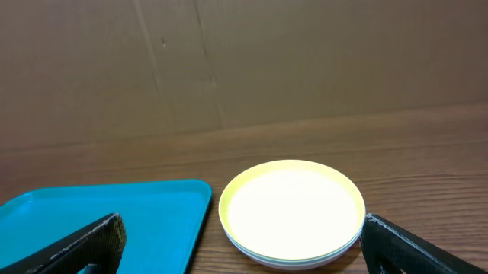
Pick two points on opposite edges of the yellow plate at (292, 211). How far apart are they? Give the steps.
Actual size: about 17.9 cm
Edge pixels: (219, 210), (364, 210)
Apparent size = 364 - 219 = 145 px
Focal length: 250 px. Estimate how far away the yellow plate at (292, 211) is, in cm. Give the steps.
Distance = focal length * actual size / apparent size = 250 * 17.9 / 145 = 30.9 cm
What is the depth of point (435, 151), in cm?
39.9
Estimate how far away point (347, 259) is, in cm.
26.6
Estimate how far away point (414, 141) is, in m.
0.439
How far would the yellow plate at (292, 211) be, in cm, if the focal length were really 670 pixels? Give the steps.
Distance = focal length * actual size / apparent size = 670 * 17.9 / 145 = 82.7 cm
